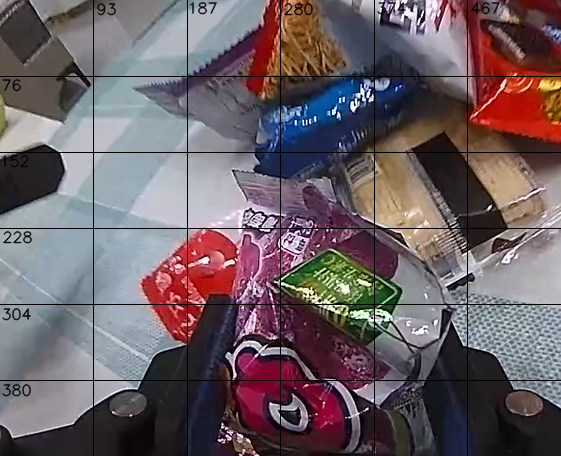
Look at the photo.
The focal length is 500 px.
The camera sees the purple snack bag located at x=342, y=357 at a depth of 9.7 cm.
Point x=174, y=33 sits 48.2 cm from the camera.
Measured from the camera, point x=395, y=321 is 9.2 cm away.
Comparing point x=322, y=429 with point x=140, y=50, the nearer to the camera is point x=322, y=429.
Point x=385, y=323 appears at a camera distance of 9.2 cm.
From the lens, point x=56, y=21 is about 348.2 cm away.
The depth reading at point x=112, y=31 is 253.3 cm.
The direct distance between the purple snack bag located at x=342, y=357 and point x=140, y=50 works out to 48.3 cm.
